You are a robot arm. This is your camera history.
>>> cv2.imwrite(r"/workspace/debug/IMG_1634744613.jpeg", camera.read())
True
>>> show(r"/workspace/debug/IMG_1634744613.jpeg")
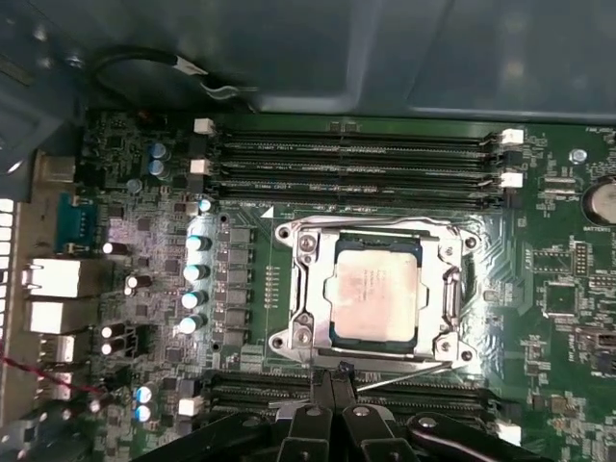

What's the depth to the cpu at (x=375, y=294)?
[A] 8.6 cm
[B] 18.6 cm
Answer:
[B] 18.6 cm
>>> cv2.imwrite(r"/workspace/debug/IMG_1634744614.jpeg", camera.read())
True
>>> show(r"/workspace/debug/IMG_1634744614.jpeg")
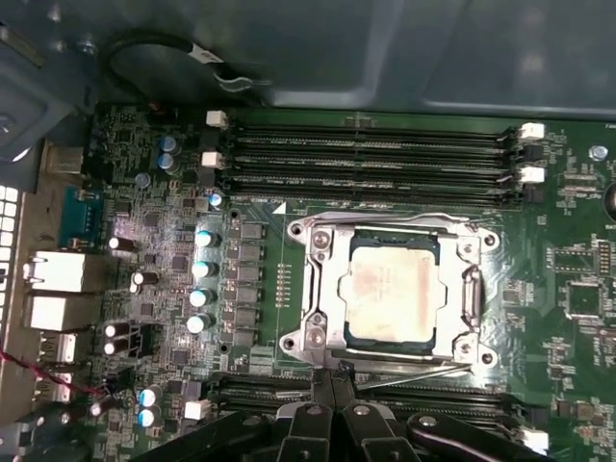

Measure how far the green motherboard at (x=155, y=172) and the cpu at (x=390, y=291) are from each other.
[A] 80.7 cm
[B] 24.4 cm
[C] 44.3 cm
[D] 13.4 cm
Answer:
[D] 13.4 cm
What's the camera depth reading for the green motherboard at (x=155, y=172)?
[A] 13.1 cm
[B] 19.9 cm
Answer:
[B] 19.9 cm
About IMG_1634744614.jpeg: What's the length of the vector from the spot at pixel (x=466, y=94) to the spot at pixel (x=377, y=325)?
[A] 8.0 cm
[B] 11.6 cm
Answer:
[B] 11.6 cm
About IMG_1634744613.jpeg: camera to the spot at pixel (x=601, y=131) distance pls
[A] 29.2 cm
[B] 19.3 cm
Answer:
[B] 19.3 cm
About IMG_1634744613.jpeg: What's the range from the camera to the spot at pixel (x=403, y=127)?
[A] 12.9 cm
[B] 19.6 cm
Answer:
[B] 19.6 cm
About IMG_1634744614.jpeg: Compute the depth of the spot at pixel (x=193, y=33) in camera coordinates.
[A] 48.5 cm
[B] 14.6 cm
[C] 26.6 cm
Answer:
[B] 14.6 cm
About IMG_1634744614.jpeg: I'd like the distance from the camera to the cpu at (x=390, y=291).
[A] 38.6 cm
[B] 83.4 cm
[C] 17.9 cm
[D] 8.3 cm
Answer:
[C] 17.9 cm
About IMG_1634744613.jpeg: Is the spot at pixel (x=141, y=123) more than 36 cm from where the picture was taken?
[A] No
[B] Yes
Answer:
[A] No
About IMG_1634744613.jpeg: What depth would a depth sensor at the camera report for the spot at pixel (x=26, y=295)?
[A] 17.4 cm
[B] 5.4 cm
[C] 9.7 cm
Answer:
[A] 17.4 cm
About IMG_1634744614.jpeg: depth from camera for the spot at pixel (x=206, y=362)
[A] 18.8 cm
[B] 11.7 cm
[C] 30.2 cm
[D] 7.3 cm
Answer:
[A] 18.8 cm
